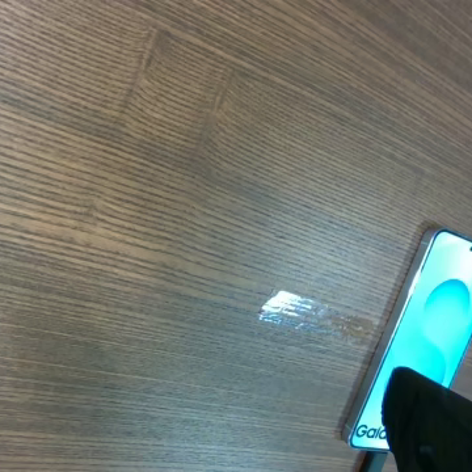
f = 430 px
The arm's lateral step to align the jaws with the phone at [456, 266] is 16.5 centimetres to the right.
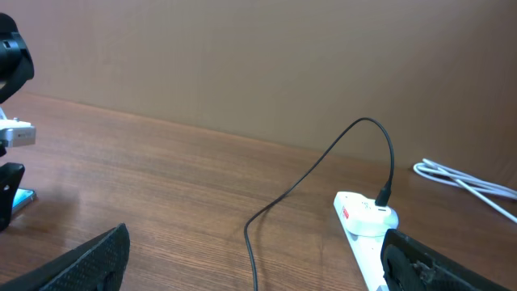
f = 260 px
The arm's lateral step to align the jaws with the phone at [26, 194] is 30.6 centimetres to the left.
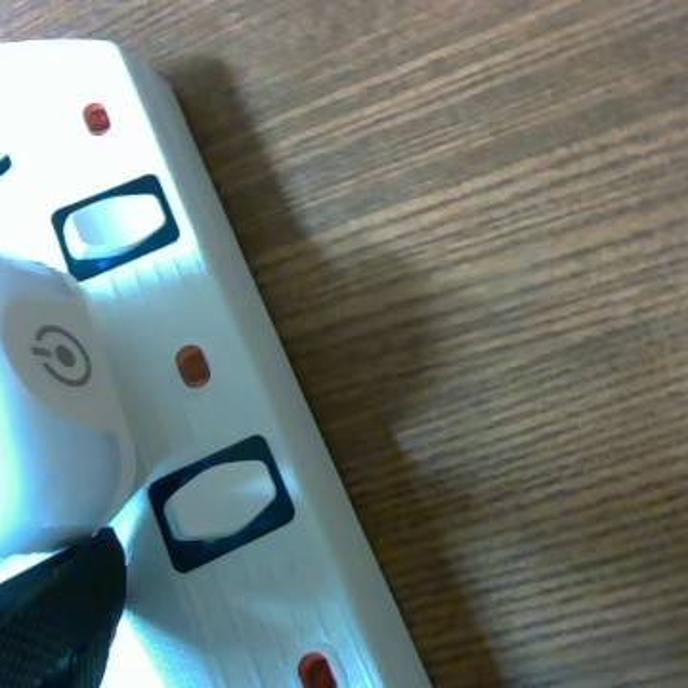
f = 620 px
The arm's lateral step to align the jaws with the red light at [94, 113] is 6.3 centimetres to the left.
